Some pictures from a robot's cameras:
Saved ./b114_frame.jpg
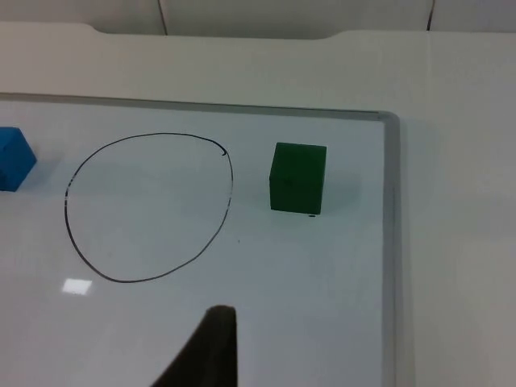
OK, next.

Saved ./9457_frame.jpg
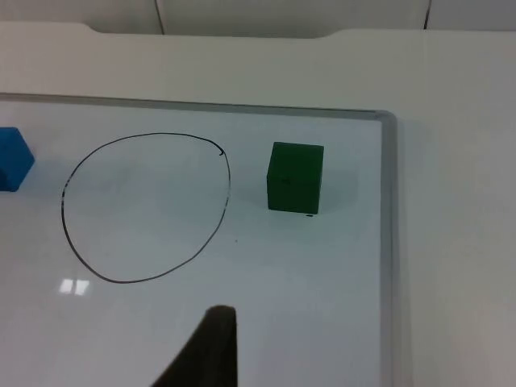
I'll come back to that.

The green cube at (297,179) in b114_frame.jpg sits eighteen inches from the camera.
